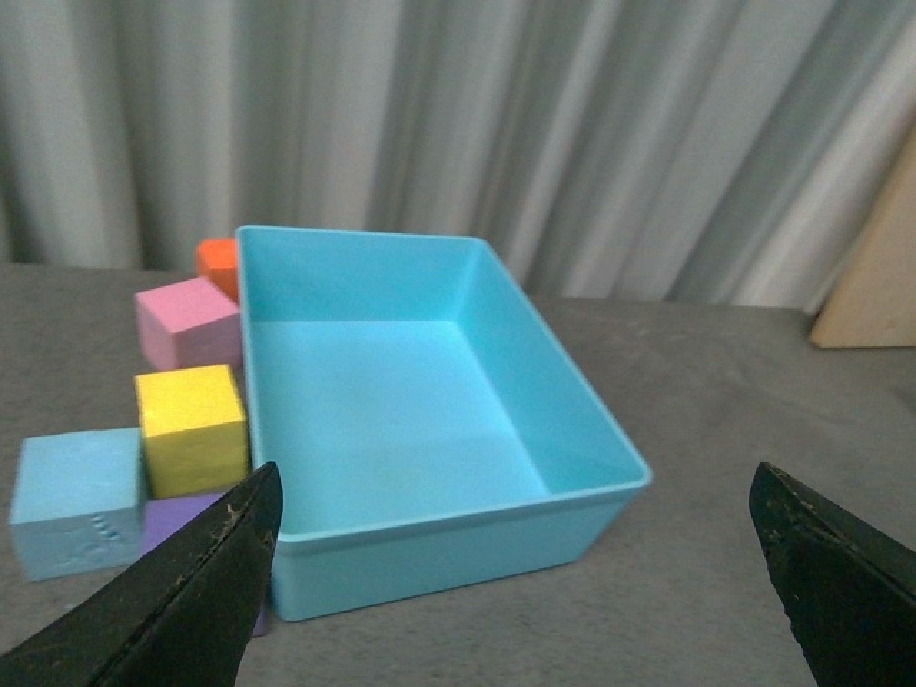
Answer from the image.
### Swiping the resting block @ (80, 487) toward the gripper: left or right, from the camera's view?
right

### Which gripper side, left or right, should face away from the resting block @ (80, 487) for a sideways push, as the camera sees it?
right

